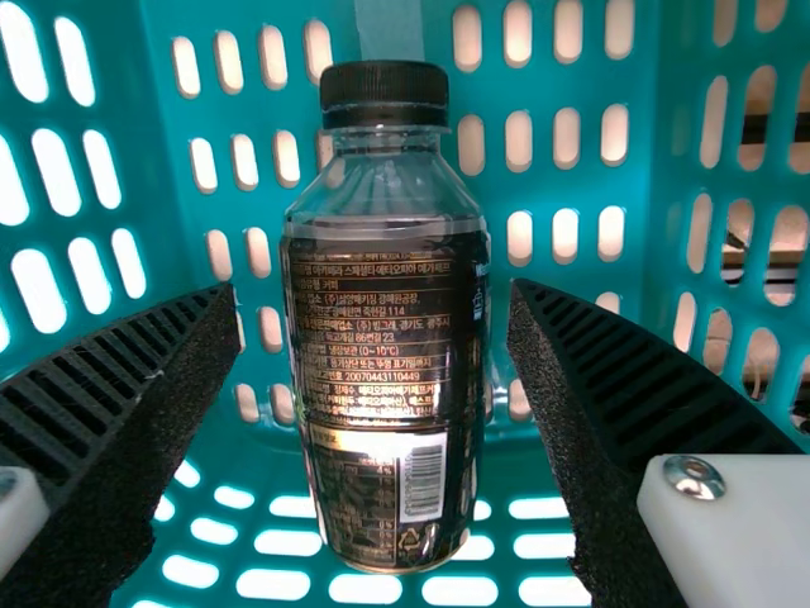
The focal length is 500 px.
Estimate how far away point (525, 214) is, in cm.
20.0
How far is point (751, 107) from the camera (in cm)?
13.6
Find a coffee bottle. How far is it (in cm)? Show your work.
Pixel: (386, 381)
Endpoints: (385, 61), (385, 573)
Apparent size = 573 - 61 = 512 px
Actual size ≈ 16.3 cm
Distance from the camera = focal length × actual size / apparent size = 500 × 16.3 / 512 = 15.9 cm
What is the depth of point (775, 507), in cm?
6.3
